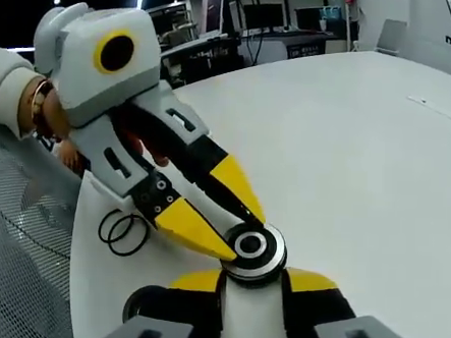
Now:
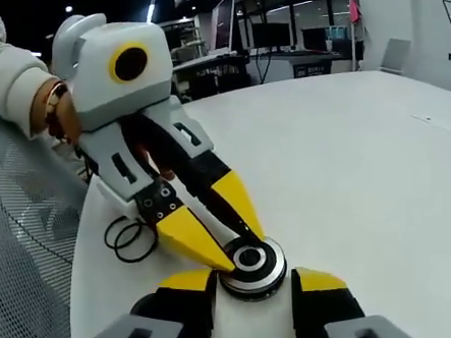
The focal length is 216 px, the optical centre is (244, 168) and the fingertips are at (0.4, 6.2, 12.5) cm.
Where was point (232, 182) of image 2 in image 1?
[231, 167]
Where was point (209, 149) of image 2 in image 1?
[204, 133]
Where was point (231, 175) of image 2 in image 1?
[229, 159]
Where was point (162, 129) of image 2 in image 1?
[154, 117]
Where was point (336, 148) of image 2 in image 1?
[329, 131]
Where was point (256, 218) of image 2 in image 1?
[257, 202]
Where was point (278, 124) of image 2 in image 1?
[270, 107]
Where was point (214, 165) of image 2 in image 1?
[211, 150]
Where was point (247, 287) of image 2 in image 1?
[248, 274]
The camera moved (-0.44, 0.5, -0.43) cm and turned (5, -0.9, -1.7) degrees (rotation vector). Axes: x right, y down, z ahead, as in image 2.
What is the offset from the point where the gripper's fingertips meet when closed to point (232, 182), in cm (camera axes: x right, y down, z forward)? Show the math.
Match in image 1: (231, 167)
Lens distortion: small
Corrected for the turn = (231, 167) rotated by (-5, 0.9, 1.7) degrees = (234, 186)
Shift in y = 186 - 182 = 4 px, too small to triangulate
Depth ≈ 13.8 cm
Right of the camera = (x - centre x) · depth / focal length = (232 - 244) · 13.8 / 216 = -0.8 cm
Down from the camera = (y - centre y) · depth / focal length = (182 - 168) · 13.8 / 216 = 0.9 cm
Offset = (right, down, depth) - fingertips = (-0.8, 0.9, 13.8) - (0.4, 6.2, 12.5) = (-1.2, -5.3, 1.3) cm
Between the fingers? no
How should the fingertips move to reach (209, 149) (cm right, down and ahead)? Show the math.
Match in image 1: (204, 133)
Lens distortion: small
Corrected for the turn = (204, 133) rotated by (-5, 0.9, 1.7) degrees = (209, 151)
Shift in y = 151 - 149 = 2 px, too small to triangulate
Depth ≈ 14.6 cm
Right of the camera = (x - centre x) · depth / focal length = (209 - 244) · 14.6 / 216 = -2.4 cm
Down from the camera = (y - centre y) · depth / focal length = (149 - 168) · 14.6 / 216 = -1.3 cm
Offset = (right, down, depth) - fingertips = (-2.4, -1.3, 14.6) - (0.4, 6.2, 12.5) = (-2.8, -7.5, 2.1) cm
Between the fingers? no
